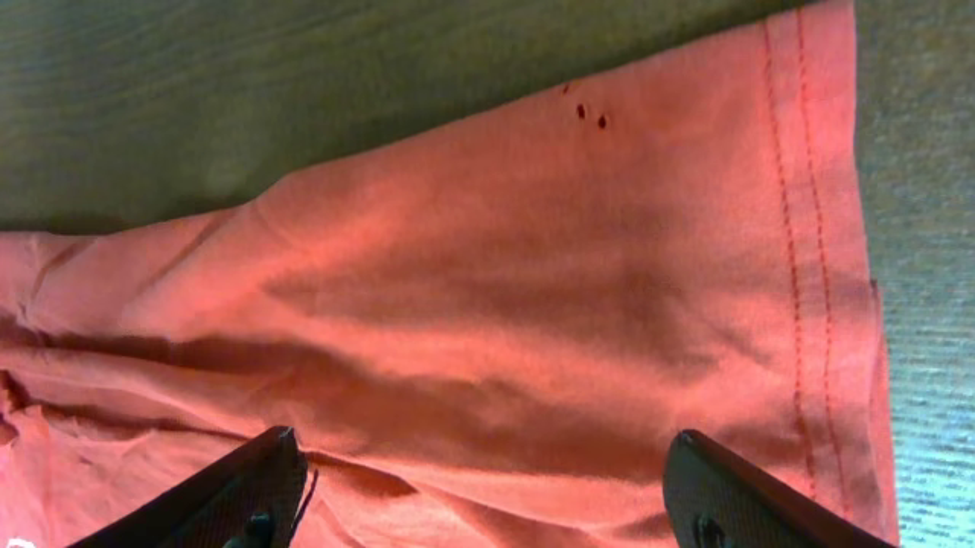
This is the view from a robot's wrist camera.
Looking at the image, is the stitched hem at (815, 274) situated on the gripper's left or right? Right.
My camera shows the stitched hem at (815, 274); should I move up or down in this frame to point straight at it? Up.
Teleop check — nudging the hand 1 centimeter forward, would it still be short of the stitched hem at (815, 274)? Yes.
